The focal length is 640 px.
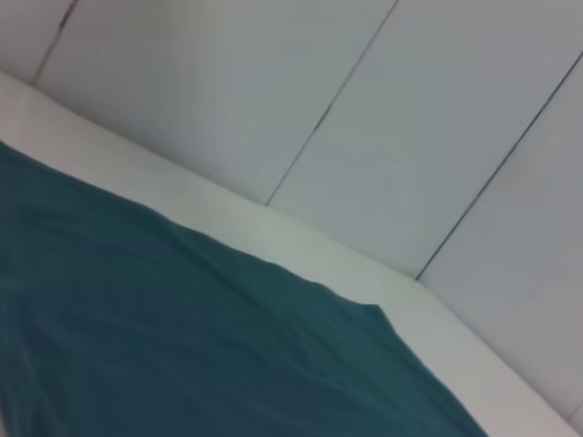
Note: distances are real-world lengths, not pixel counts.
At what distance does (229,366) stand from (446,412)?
0.288m

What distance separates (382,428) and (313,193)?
22.64 inches

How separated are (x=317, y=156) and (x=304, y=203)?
0.083 meters

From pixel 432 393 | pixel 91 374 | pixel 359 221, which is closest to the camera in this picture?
pixel 91 374

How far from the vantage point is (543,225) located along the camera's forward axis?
42.92 inches

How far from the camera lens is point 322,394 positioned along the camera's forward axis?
51.0cm

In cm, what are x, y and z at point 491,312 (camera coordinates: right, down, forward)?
(34.1, 16.1, 110.7)

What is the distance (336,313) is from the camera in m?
0.721

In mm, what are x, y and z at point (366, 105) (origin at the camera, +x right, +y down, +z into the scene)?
(120, -181, 1024)

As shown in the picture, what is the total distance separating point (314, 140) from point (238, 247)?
33.6cm

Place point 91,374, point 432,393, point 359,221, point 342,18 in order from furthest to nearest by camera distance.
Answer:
point 359,221 → point 342,18 → point 432,393 → point 91,374

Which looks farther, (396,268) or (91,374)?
(396,268)

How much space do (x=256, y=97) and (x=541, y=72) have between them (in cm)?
52.3

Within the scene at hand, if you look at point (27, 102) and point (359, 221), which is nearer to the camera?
point (27, 102)

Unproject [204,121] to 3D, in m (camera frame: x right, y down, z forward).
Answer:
(-0.127, -0.142, 0.930)

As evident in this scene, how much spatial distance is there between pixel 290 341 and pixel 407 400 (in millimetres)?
135

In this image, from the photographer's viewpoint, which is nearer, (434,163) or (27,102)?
(27,102)

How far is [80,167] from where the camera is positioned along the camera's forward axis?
25.84 inches

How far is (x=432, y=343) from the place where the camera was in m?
0.882

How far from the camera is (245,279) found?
2.094 ft

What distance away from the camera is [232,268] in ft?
2.127

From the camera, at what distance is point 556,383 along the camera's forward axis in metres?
0.981

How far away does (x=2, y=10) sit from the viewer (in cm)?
77.4
